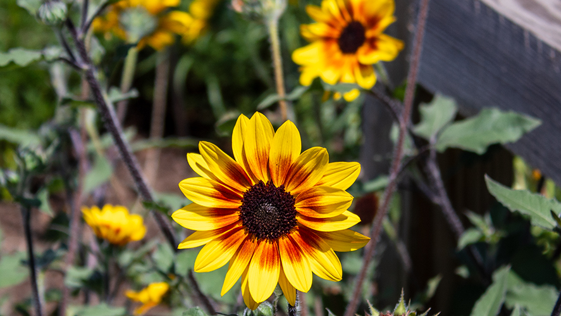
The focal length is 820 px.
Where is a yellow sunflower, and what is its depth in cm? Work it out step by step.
Location: (269, 211)
Edge pixels: (189, 154), (341, 270)
Size in the image = sqrt((341 - 189)^2 + (270 - 154)^2) = 191 px
Real size: about 9.5 cm
Distance from the camera = focal length * real size / size in the image = 820 * 9.5 / 191 = 40.8 cm
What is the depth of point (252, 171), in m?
0.413
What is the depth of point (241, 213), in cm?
41.9
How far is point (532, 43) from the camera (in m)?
0.547
